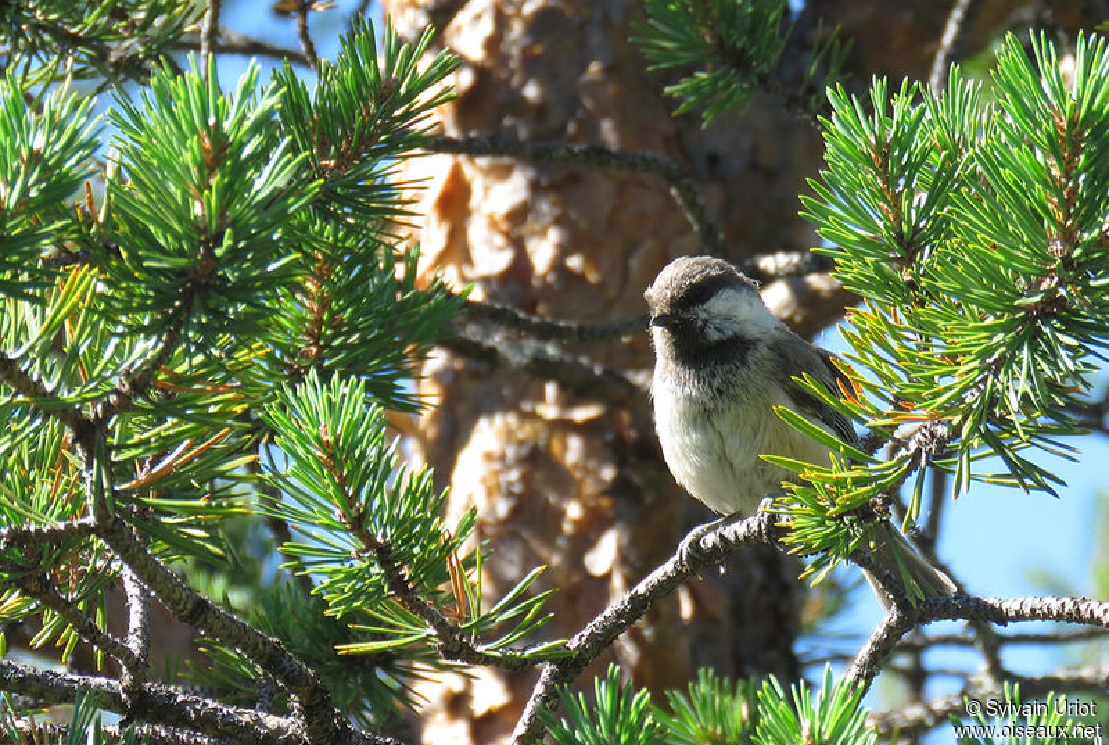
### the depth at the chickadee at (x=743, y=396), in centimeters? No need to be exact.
45

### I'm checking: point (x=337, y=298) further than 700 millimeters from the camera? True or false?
False

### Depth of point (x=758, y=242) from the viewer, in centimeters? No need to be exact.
55

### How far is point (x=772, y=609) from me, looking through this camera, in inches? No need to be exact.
21

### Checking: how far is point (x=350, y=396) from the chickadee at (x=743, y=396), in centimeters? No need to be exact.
16

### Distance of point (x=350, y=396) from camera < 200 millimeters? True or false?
False

